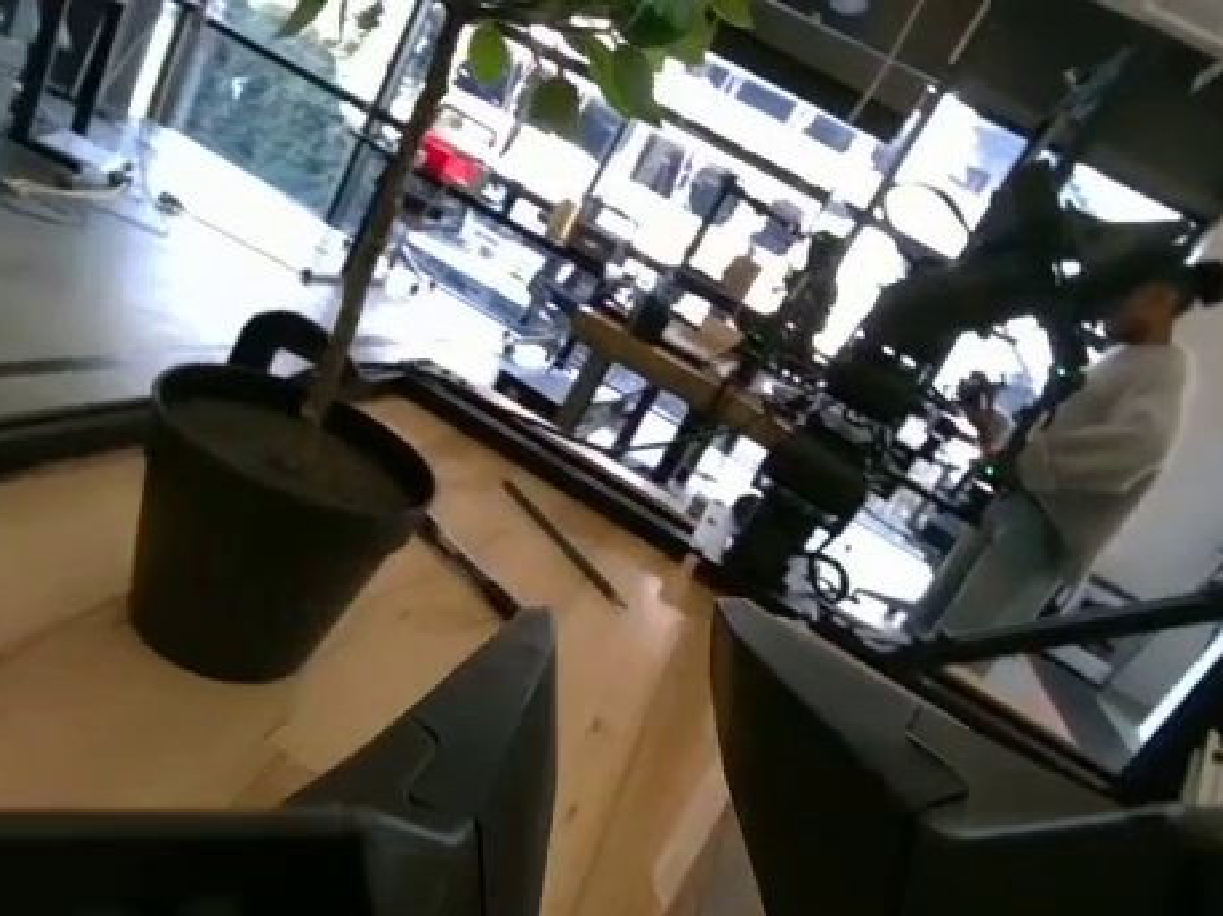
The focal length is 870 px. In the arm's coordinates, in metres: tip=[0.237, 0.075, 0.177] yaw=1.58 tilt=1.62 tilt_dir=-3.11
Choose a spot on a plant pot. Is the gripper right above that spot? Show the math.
Plant pot: at (279, 519)
Going straight down, the gripper lands: below the picture
Gap right in the picture ≈ -0.073 m
Gap up in the picture ≈ 0.197 m
Picture right, in the arm's axes = (cos(yaw), sin(yaw)) = (cos(1.58), sin(1.58)) = (-0.009, 1.000)
Picture up, in the arm's axes = (-sin(yaw), cos(yaw)) = (-1.000, -0.009)
Move = gap right · picture right + gap up · picture up = -0.073 · (-0.009, 1.000) + 0.197 · (-1.000, -0.009) = (-0.196, -0.075) m
Goal = tip + move = (0.237, 0.075) + (-0.196, -0.075) = (0.041, 0.000) m
Distance to move = √((-0.196)² + (-0.075)²) = 0.210 m
Lined up (within 0.02 m)? 0.210 ≥ 0.02, so no
